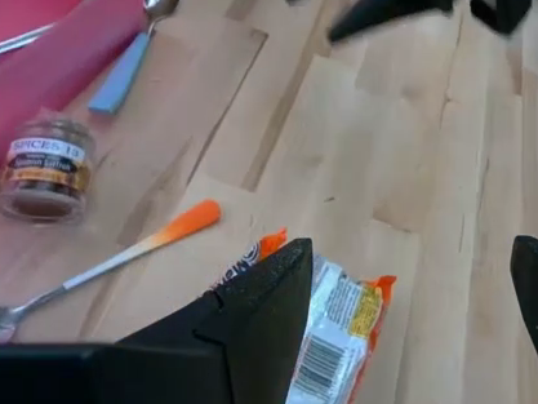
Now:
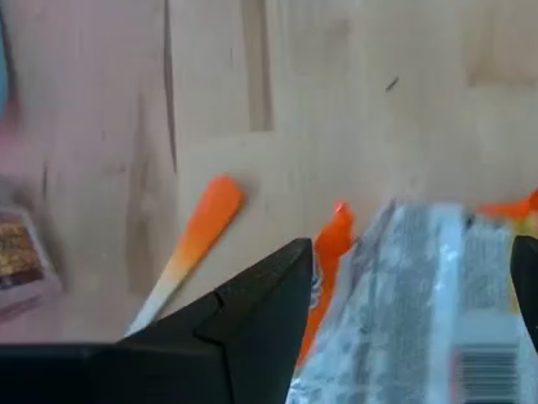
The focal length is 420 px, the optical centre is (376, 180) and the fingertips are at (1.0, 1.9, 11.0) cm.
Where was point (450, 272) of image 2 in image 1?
[323, 294]
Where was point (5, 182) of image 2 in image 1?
[94, 145]
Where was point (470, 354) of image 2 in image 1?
[315, 343]
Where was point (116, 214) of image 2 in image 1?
[136, 194]
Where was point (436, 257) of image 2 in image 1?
[319, 283]
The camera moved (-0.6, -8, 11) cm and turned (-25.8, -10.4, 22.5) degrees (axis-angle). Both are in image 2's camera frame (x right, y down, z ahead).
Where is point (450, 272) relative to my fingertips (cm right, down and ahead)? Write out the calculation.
Match in image 1: (323, 294)
Lens distortion: small
With the camera's turn undone = (323, 294) rotated by (25.8, 10.4, -22.5) degrees = (409, 102)
Parallax in y = 102 - 272 = -170 px
Pixels from centre = 102 - 180 = -78 px
Depth = (focal length * move down - pixels from centre * move ahead) / parallax = (420 * (-8) - (-78) * 11) / (-170) = (-3360 - (-858)) / (-170) = -2502 / (-170) = 14.7 cm
Right of the camera = (x - centre x) * depth / focal length = (450 - 376) * 14.7 / 420 = 2.6 cm
Down from the camera = (y - centre y) * depth / focal length = (272 - 180) * 14.7 / 420 = 3.2 cm
From the fingertips = (right, down, depth) - fingertips = (2.6, 3.2, 14.7) - (1.0, 1.9, 11.0) = (1.6, 1.3, 3.7) cm
Would the fingertips close on that exact spot? no
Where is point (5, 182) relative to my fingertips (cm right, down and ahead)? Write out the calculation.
Match in image 1: (94, 145)
Lens distortion: small
With the camera's turn undone = (94, 145) rotated by (25.8, 10.4, -22.5) degrees = (147, 55)
Parallax in x = 147 - 5 = 142 px
Pixels from centre = 147 - 376 = -229 px
Depth = (focal length * move right - pixels from centre * move ahead) / parallax = (420 * (-0.6) - (-229) * 11) / 142 = (-252 - (-2519)) / 142 = 2267 / 142 = 16.0 cm
Right of the camera ~ -14.4 cm
Down from the camera ~ 0.1 cm
From the fingertips = (right, down, depth) - fingertips = (-14.4, 0.1, 16.0) - (1.0, 1.9, 11.0) = (-15.4, -1.8, 5.0) cm
Would the fingertips close on that exact spot? no
